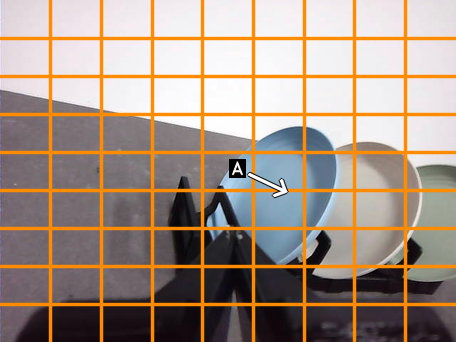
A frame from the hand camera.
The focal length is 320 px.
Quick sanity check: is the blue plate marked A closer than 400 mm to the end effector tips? yep
